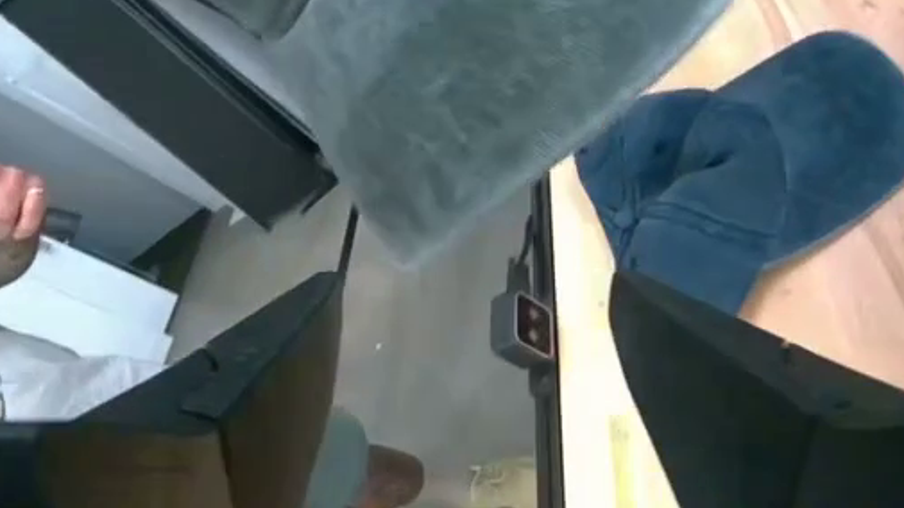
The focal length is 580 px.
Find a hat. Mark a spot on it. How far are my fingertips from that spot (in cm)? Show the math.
Where the fingertips would meet: at (486, 292), depth ≈ 10.9 cm
Hat: at (734, 172), depth ≈ 37.4 cm
Ahead = object depth - fingertip depth = 37.4 - 10.9 = 26.5 cm
Right of the fingertips ≈ 18.6 cm
Down from the fingertips ≈ -3.2 cm
Total distance = √(ahead² + right² + down²) = √(26.5² + 18.6² + (-3.2)²) = 32.5 cm
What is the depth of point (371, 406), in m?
1.999
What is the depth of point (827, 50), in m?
0.384
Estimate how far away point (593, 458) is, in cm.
39.0
